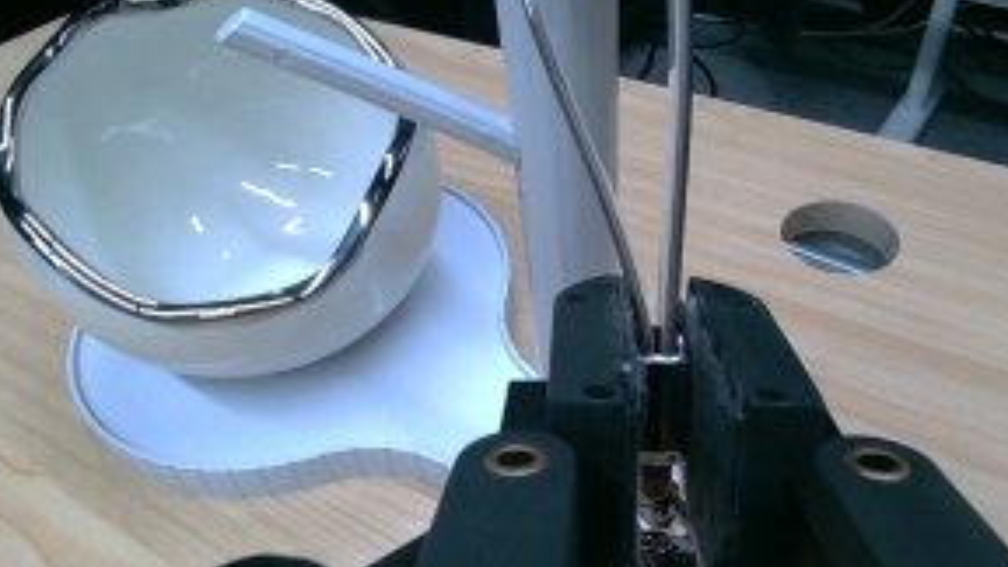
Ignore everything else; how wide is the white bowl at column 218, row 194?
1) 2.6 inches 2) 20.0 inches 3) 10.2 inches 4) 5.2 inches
4)

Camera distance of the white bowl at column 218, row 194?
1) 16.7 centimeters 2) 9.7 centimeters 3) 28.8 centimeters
3)

